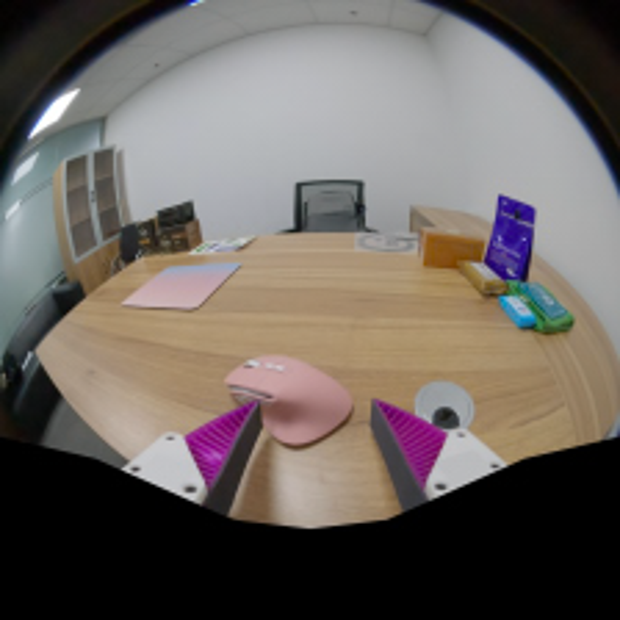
Between point <424, 189> and point <195, 197>, the lens is nearest to point <424, 189>.
Between point <195, 170> and point <433, 413>, the one lying at greater depth is point <195, 170>.
The photo places point <256, 109> at a depth of 136 centimetres.
Point <195, 170> and point <256, 109> sit about 76 centimetres from each other.
